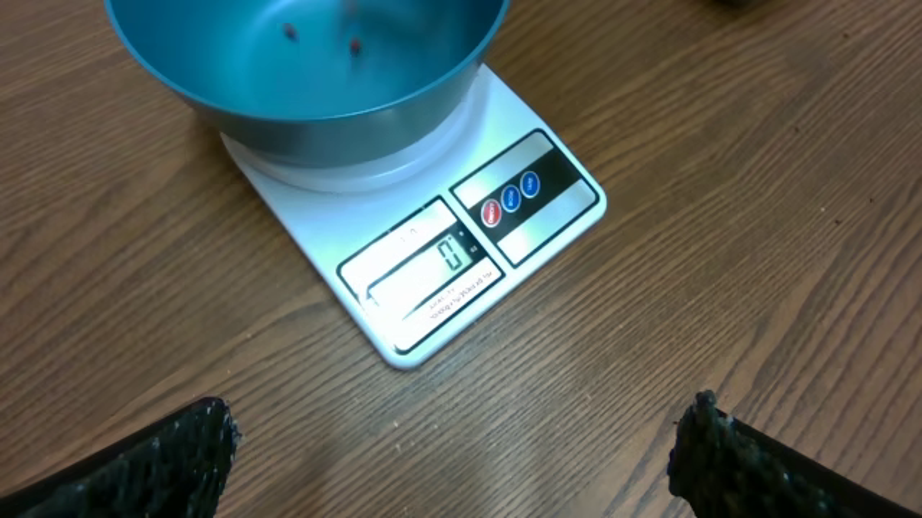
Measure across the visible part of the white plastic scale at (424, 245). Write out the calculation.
Real size ≈ 14.9 cm
Opposite edges: (310, 260), (521, 101)
Size in pixels = √((521 − 310)² + (260 − 101)²) = 264 px
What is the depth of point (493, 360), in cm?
24.1
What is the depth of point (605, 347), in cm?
24.7
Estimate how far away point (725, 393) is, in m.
0.243
